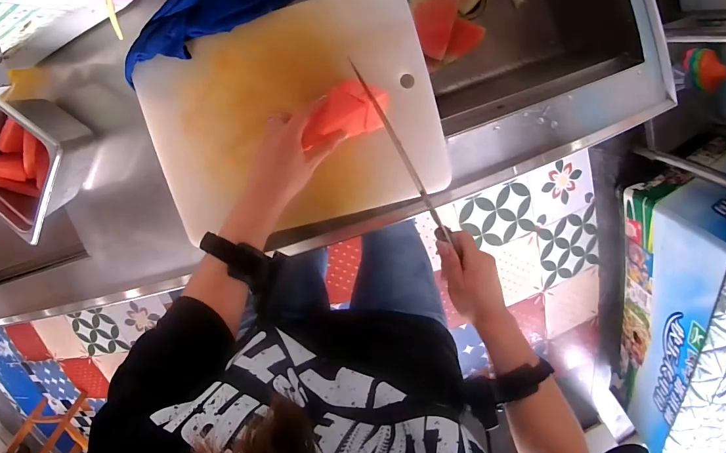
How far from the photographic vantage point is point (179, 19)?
414 millimetres

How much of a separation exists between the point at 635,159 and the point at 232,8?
6.183ft

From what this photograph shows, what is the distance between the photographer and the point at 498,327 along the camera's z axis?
0.43m

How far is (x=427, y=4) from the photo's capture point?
67.3 cm

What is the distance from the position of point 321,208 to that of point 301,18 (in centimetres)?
24.3

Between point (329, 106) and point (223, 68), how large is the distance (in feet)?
0.49

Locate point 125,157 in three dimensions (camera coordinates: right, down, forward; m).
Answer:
(-0.393, -0.108, 0.579)

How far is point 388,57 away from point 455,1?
33.8 centimetres

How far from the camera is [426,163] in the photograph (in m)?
0.54

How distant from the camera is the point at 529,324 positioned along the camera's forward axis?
174.7 centimetres

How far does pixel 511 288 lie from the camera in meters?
1.67

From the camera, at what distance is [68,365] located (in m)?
1.77

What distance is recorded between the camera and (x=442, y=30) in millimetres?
698

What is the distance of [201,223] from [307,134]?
218mm

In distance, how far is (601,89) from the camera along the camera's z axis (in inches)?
20.69

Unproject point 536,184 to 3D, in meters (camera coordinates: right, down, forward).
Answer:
(0.686, -0.140, 1.473)

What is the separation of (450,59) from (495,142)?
28.5 cm

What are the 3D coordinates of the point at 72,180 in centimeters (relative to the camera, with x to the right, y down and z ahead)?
(-41.2, -5.4, 46.5)
